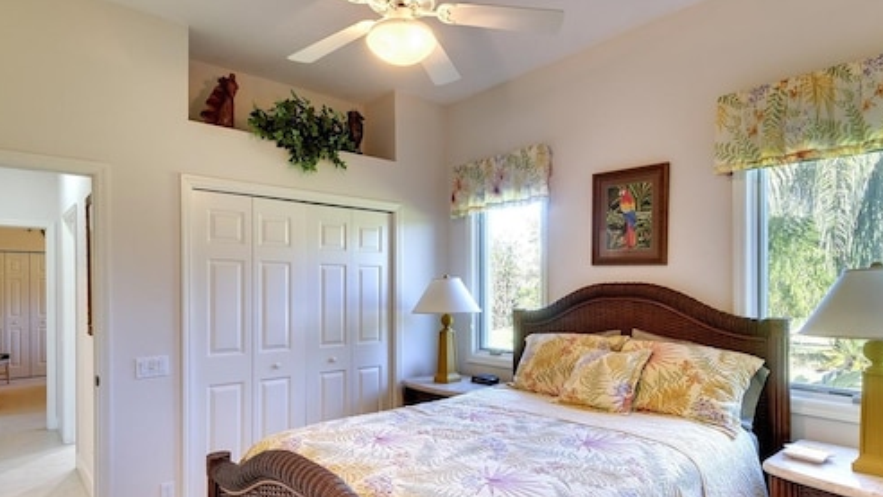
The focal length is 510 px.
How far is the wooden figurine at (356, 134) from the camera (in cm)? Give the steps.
Edge pixels: (355, 109), (355, 152)
Physical span ≈ 33.9 cm
Span in the image = 152 − 109 = 43 px
Distance from the camera = focal length × physical span ÷ span in the image = 510 × 33.9 ÷ 43 = 402.1 cm
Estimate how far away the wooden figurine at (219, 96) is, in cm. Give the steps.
Edge pixels: (230, 72), (224, 127)
Physical span ≈ 36.2 cm
Span in the image = √((230 − 224)² + (127 − 72)²) = 55 px
Distance from the camera = focal length × physical span ÷ span in the image = 510 × 36.2 ÷ 55 = 335.7 cm
